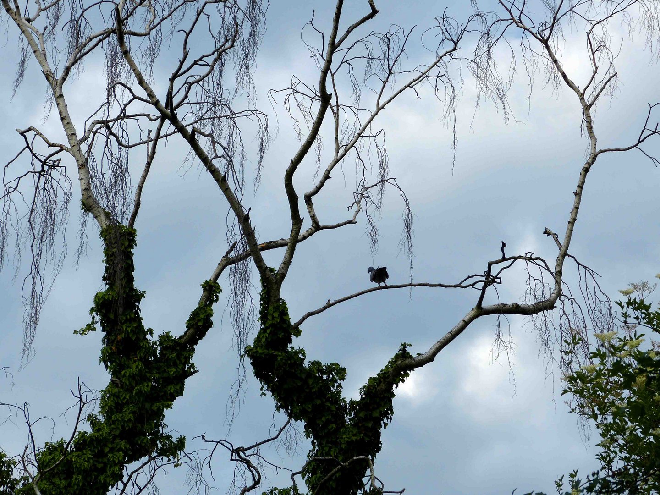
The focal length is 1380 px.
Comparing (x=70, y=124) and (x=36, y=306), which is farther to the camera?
(x=70, y=124)

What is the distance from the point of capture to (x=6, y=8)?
16.0 meters

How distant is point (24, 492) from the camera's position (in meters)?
13.3

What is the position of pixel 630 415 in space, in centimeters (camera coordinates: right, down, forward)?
(168, 94, 771)

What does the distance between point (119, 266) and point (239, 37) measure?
2.83 m

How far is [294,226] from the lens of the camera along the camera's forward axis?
14930mm

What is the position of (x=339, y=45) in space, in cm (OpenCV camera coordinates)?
(9, -195, 1335)

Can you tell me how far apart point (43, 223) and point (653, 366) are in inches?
292

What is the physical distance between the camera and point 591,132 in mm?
16250

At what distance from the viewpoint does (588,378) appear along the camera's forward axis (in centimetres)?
933

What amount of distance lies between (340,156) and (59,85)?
3250mm

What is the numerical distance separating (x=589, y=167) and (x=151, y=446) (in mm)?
5921

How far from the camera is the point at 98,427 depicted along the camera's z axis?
14.0 meters

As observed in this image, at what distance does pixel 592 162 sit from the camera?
52.5ft

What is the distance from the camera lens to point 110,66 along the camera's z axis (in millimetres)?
13758

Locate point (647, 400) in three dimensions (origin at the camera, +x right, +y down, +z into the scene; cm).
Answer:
(181, 87, 787)

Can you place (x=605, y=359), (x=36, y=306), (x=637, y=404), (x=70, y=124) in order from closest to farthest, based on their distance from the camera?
(x=637, y=404), (x=605, y=359), (x=36, y=306), (x=70, y=124)

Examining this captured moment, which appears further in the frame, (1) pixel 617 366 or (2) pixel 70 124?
(2) pixel 70 124

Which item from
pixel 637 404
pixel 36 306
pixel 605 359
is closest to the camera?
pixel 637 404

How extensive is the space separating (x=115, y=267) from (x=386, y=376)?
10.2ft

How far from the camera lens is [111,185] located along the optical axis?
43.0 feet

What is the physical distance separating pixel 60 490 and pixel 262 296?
3.10 meters

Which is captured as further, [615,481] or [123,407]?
[123,407]
